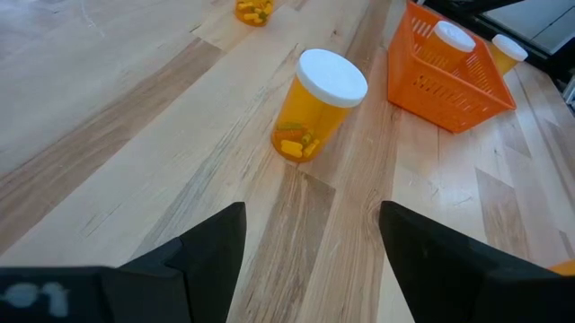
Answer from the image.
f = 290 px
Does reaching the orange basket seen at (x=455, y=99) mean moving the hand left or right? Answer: right
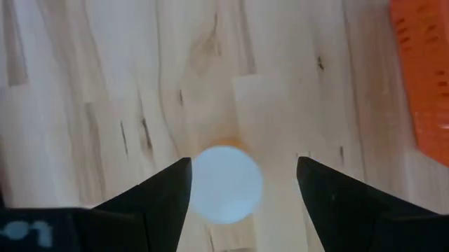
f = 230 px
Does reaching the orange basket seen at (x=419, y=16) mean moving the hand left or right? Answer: right
